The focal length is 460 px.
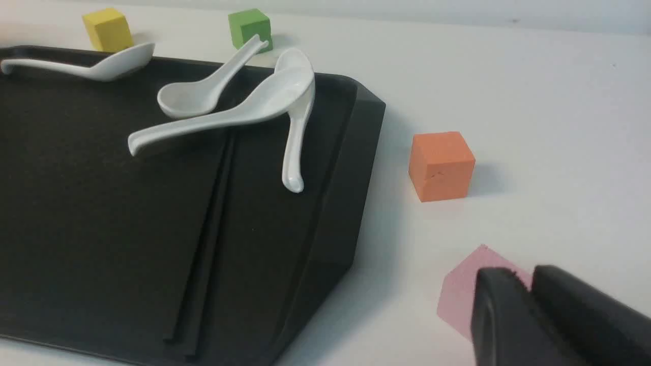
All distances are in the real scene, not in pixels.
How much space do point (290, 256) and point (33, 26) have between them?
41.4 centimetres

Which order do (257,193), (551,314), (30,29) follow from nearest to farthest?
1. (551,314)
2. (257,193)
3. (30,29)

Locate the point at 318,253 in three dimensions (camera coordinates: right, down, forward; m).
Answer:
(-0.004, 0.037, 0.252)

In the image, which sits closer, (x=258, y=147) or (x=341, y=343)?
(x=341, y=343)

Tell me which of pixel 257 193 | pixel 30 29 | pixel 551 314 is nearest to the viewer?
pixel 551 314

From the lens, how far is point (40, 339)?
0.750 feet

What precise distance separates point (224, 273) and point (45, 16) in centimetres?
41.6

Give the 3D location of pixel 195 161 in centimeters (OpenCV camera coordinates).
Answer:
(-9.2, -1.8, 32.6)

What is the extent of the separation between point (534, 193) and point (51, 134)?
1.153ft

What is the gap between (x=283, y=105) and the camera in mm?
352

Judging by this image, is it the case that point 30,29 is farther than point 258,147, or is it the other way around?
point 30,29

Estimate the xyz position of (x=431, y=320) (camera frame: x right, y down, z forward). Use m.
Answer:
(0.056, 0.070, 0.243)

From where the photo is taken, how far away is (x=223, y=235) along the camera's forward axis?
27.9cm

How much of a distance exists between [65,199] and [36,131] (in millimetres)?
88

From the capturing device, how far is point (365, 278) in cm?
26.2

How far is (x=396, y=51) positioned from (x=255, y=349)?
327mm

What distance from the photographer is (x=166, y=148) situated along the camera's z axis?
0.337 meters

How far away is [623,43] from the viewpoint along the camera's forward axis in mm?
463

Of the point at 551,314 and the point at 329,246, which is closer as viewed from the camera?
the point at 551,314

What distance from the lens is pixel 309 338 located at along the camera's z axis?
0.236 m

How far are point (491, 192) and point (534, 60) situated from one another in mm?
196

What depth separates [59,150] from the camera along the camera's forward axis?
335mm

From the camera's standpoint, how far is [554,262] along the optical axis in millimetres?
270
